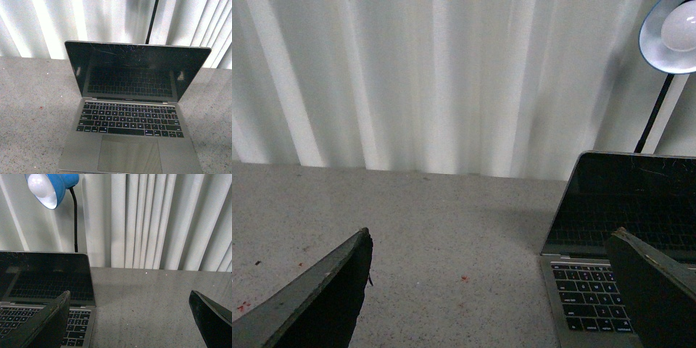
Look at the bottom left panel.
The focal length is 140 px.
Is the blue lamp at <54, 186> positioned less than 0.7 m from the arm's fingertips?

Yes

